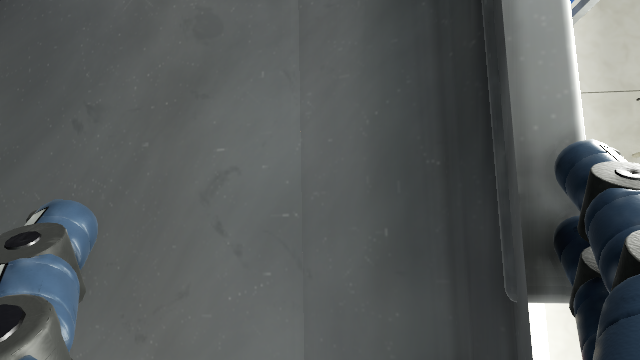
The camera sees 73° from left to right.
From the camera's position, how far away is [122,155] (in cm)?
25.3

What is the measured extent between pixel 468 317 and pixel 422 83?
0.332 feet

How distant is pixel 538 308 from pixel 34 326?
200.82 inches

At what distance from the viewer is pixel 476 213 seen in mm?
170

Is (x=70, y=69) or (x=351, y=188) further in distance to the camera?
(x=70, y=69)

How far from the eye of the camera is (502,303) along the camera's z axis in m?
0.158

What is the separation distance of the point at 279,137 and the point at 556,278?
0.459ft

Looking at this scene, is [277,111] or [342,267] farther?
[277,111]

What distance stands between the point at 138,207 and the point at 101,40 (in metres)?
0.110

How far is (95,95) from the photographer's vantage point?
26.5cm

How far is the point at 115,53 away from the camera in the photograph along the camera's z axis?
0.265m

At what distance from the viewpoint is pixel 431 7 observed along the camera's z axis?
197mm

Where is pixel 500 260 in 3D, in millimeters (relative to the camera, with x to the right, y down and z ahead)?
(66, 29, 159)

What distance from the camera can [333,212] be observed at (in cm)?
20.8

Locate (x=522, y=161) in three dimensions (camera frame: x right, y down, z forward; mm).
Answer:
(67, -6, 144)

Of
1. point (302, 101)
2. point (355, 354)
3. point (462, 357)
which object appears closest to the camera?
point (462, 357)

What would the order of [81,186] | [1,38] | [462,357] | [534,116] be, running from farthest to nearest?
[1,38], [81,186], [462,357], [534,116]

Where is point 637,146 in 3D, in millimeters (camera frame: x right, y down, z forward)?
(6619, -698, 9061)

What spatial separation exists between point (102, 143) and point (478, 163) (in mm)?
212

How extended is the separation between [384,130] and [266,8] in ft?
0.324

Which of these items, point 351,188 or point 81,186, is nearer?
point 351,188

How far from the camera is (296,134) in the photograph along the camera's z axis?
22.2cm

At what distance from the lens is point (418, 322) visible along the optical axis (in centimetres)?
18.4
